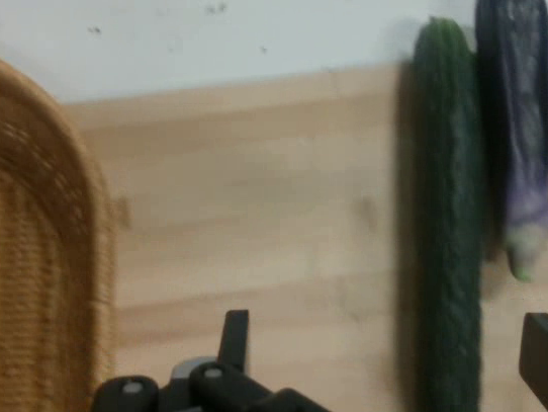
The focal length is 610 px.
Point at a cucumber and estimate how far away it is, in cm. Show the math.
Pixel: (447, 99)
Opposite edges: (422, 221), (484, 220)
Apparent span = sqrt((484 - 422)**2 + (221 - 220)**2) = 62 px
Real span ~ 3.5 cm
Depth = focal length * real span / apparent span = 610 * 3.5 / 62 = 34.4 cm
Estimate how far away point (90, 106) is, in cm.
40.9
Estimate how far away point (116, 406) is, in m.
0.114
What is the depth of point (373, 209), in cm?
38.2
